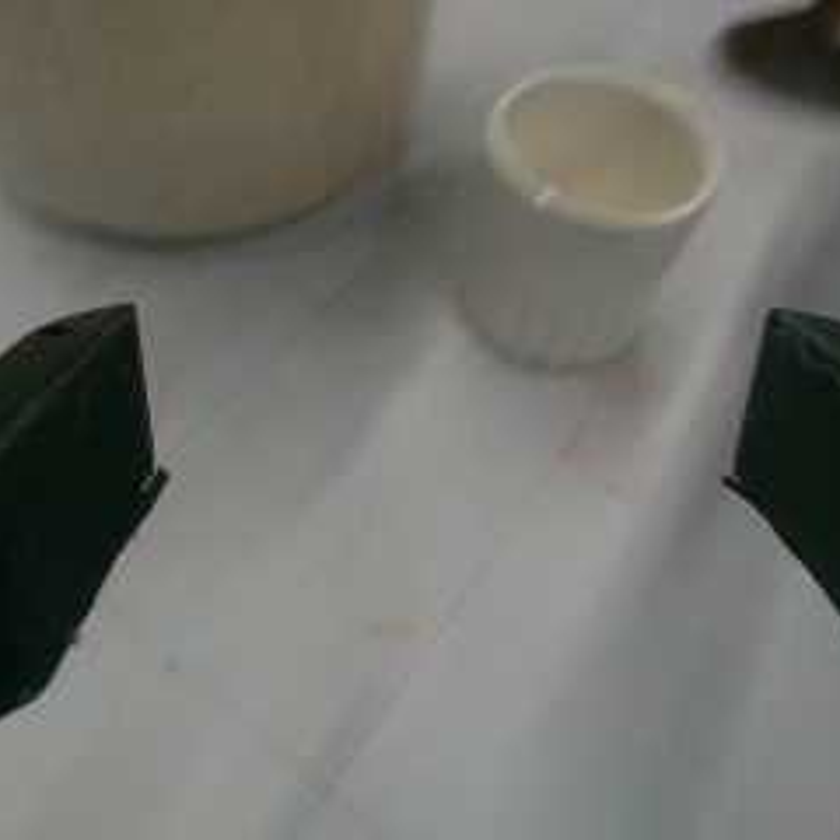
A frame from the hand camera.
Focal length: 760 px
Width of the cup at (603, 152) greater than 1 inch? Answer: yes
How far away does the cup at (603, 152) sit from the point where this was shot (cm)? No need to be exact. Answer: The depth is 23 centimeters.
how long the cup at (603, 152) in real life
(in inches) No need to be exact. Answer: around 3 inches
